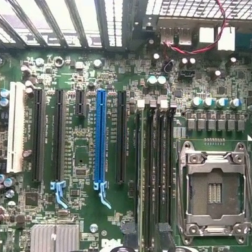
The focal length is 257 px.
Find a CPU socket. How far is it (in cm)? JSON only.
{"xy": [214, 193], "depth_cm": 25.9}
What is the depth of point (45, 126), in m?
0.256
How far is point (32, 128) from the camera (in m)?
0.256
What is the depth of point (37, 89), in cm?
24.7
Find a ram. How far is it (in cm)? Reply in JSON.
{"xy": [141, 182], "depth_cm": 23.8}
